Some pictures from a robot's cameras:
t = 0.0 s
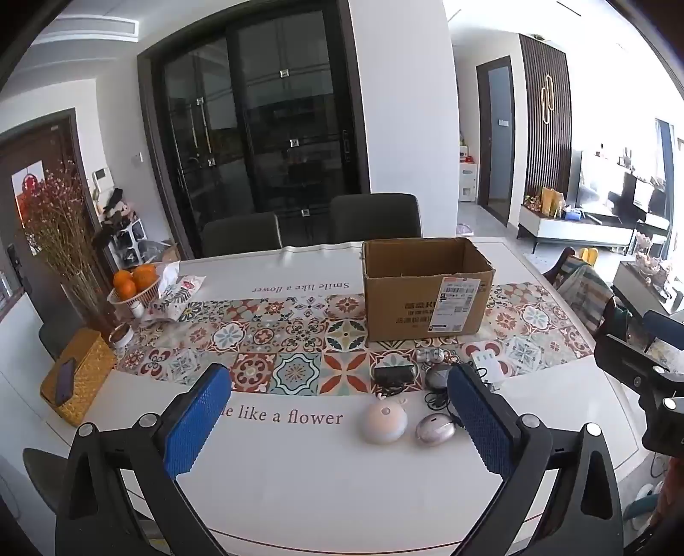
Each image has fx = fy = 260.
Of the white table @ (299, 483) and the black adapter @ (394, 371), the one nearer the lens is the white table.
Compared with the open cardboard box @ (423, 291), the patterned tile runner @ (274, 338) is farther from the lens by 12.7 cm.
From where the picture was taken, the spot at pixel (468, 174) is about 326.8 cm away.
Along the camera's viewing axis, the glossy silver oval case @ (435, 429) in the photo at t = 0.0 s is 32.2 cm out.
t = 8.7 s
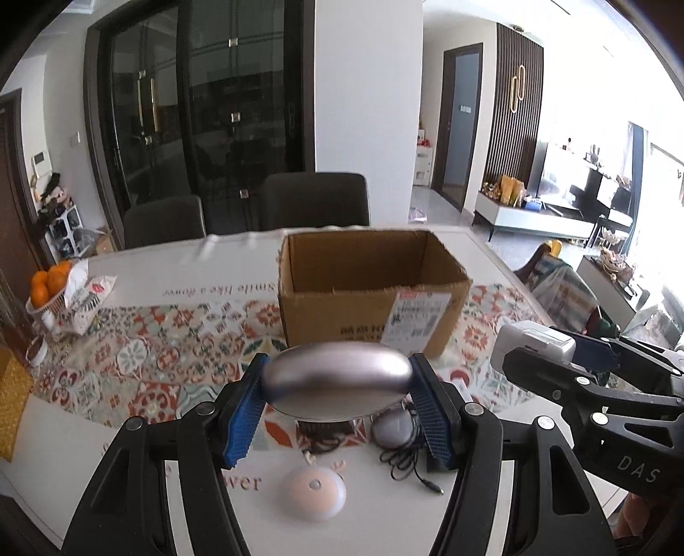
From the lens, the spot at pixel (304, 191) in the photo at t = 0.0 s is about 173.1 cm away.
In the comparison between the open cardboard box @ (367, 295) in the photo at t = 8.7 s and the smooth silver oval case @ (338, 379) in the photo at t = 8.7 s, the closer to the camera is the smooth silver oval case.
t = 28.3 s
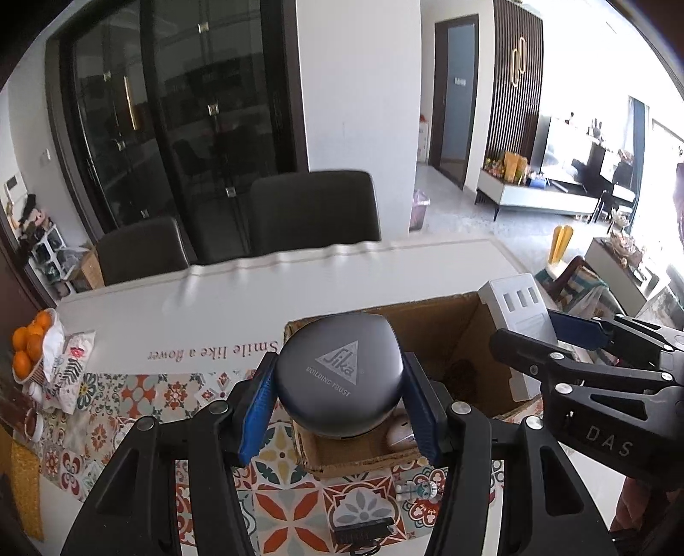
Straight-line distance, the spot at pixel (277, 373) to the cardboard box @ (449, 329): 28.0 cm.
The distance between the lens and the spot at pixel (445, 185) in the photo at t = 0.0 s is 153.9 cm.
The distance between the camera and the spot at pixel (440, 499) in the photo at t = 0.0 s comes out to 25.5 cm.
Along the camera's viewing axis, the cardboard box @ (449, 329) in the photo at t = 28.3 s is 32.3 cm out.
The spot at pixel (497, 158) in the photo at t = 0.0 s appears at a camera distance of 295.2 cm.
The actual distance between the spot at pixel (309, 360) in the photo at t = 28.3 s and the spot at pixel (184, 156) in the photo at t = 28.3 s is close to 156.4 cm.
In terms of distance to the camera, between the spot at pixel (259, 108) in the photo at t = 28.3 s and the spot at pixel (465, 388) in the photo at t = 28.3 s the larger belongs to the spot at pixel (259, 108) in the photo at t = 28.3 s.
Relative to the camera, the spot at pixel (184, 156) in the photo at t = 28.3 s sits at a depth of 114.8 cm.
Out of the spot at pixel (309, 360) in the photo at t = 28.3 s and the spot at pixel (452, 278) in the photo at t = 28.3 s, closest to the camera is the spot at pixel (309, 360) in the photo at t = 28.3 s.
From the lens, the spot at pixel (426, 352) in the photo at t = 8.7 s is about 37.4 cm away.
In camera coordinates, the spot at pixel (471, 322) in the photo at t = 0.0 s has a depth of 46.6 cm.
